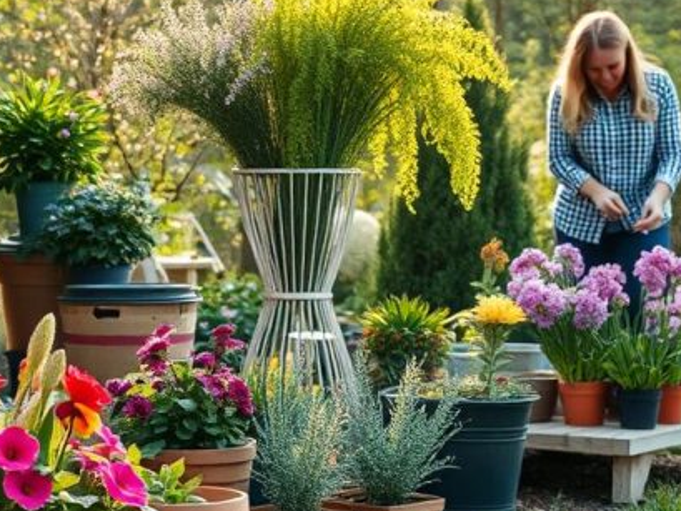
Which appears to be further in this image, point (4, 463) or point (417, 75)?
point (417, 75)

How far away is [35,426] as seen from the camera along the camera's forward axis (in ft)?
13.2

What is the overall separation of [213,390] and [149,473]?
1.44 feet

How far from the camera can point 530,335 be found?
10.3 m

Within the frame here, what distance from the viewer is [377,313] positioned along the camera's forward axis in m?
6.47

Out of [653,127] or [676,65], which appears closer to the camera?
[653,127]

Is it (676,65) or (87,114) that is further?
(676,65)

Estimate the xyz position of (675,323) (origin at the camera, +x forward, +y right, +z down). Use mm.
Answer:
(6333, 1192, 241)

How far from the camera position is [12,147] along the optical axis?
7.33m

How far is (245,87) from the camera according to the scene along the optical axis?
586 centimetres

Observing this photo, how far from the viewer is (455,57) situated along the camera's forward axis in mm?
5957

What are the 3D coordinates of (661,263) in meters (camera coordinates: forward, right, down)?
(6.27, 1.14, 0.03)

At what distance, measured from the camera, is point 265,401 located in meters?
5.06

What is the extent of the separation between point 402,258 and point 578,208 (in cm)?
381

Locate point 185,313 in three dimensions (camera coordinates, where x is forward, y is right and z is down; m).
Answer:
(6.81, -0.61, 0.23)

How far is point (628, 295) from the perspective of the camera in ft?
22.0

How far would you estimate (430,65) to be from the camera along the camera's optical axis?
5.94 meters

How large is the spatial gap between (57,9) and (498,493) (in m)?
10.6

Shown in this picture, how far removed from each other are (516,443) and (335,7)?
157 cm

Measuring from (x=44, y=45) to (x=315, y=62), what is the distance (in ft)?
32.5

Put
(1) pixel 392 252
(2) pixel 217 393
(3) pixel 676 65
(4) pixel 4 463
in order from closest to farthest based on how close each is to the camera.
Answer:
(4) pixel 4 463, (2) pixel 217 393, (1) pixel 392 252, (3) pixel 676 65

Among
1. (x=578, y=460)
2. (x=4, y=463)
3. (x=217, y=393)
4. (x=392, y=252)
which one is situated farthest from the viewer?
(x=392, y=252)

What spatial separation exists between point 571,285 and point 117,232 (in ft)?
6.10
